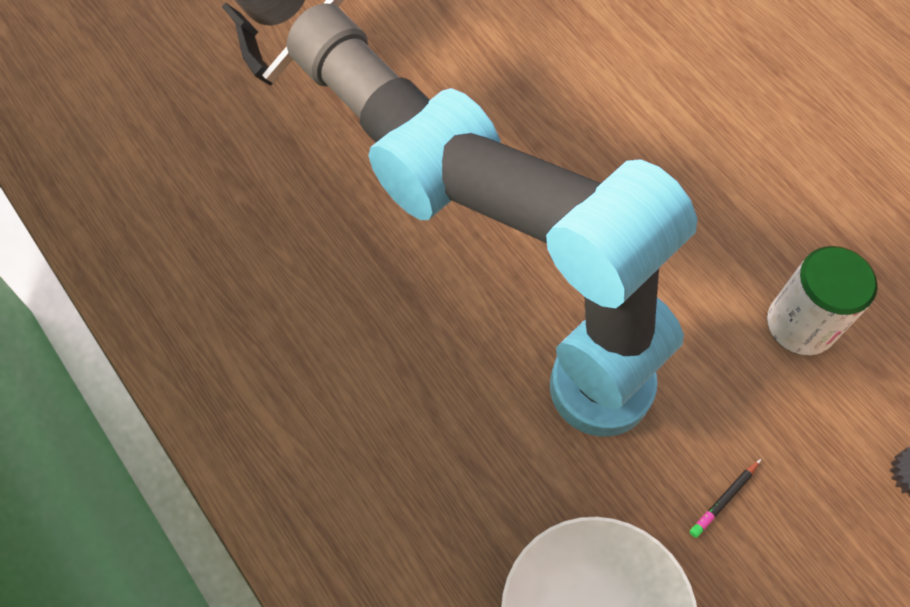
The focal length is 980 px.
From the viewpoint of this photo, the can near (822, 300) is 0.923 m away.
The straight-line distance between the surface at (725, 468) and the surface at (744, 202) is 0.312 m.
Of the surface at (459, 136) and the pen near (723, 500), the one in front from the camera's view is the surface at (459, 136).
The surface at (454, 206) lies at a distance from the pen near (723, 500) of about 0.421 m.
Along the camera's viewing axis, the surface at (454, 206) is 1.086 m out.
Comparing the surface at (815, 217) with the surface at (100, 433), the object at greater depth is the surface at (100, 433).
